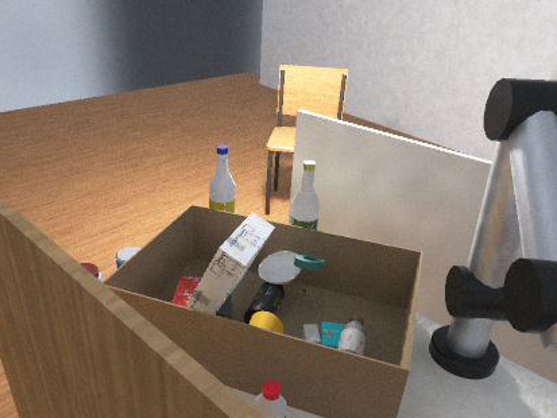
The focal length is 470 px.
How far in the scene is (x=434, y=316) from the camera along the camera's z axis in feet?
4.790

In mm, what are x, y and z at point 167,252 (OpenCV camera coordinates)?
(-279, 111, 1167)

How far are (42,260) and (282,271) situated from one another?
0.657 metres

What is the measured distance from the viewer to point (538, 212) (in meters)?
0.719

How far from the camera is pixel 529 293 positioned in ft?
2.168

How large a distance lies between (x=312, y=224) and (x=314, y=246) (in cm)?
9.0

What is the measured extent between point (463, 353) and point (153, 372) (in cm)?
75.4

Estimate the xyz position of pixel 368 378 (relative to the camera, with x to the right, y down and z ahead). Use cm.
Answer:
(15.3, 28.9, 79.7)

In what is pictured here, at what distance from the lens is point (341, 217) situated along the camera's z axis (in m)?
1.593

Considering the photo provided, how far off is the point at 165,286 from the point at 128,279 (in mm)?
186

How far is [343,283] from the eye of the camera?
1207mm

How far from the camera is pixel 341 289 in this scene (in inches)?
47.83

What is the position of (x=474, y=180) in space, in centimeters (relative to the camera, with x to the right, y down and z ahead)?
(50.6, -7.3, 125.9)

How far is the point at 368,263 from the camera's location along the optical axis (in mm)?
1160

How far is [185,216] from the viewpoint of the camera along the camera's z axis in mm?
1226

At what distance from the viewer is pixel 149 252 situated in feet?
3.525

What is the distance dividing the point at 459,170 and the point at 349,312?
481 mm
